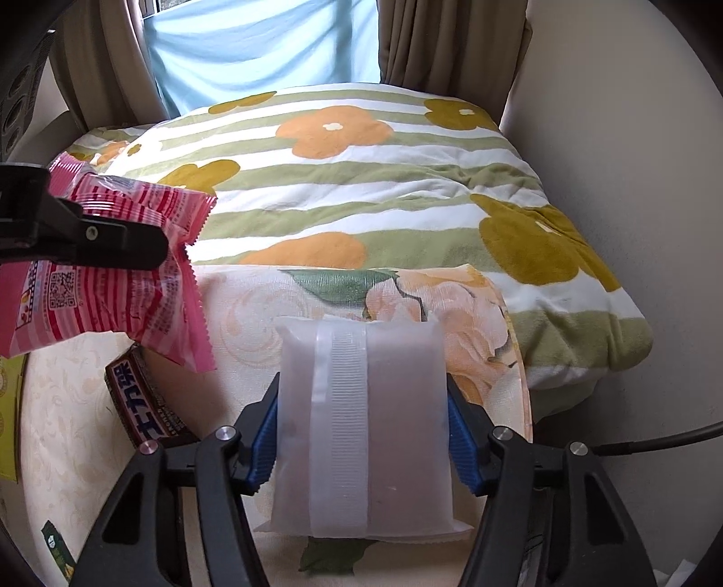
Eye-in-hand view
| estimated 3D distance, the spot at column 432, row 176 to the spot at column 416, row 370 | 48.9 cm |
| the spot at column 416, row 370 observed depth | 9.6 cm |
| real distance the spot at column 338, row 441 to the spot at column 257, row 223 | 41.7 cm |
| the spot at column 285, row 116–the spot at column 284, row 393 distance | 78.3 cm |
| lens-to-spot at column 285, row 116 distance | 61.0 cm |
